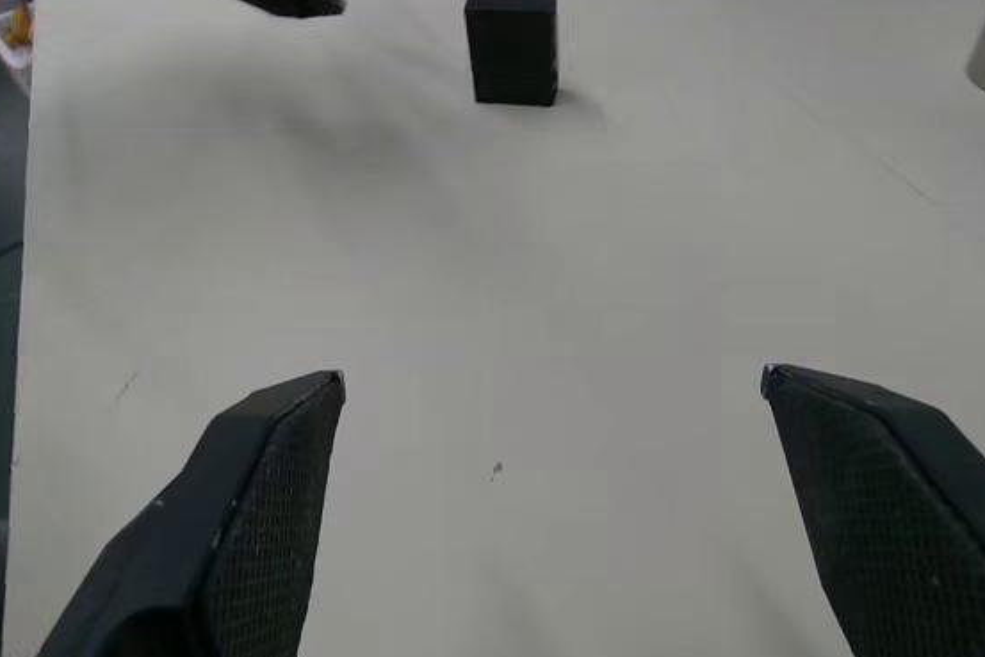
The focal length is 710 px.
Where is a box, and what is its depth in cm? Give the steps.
Pixel: (512, 48)
Edge pixels: (469, 48), (556, 48)
Span in the image = 556 − 469 = 87 px
Physical span ≈ 4.3 cm
Distance = focal length × physical span ÷ span in the image = 710 × 4.3 ÷ 87 = 35.1 cm
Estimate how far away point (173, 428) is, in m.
0.250
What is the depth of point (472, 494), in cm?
21.9
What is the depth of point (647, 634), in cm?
18.7
